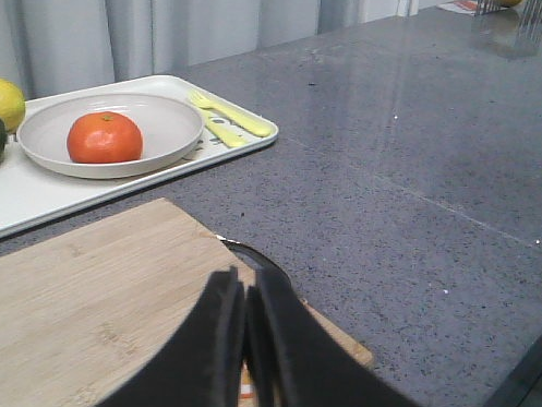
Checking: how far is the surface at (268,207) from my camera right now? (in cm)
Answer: 50.4 cm
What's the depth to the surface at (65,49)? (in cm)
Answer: 72.7 cm
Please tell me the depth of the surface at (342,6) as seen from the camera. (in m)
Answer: 1.112 m
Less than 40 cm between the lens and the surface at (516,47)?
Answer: nope
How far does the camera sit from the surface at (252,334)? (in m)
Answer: 0.112 m
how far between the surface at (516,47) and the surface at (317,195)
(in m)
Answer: 0.709 m
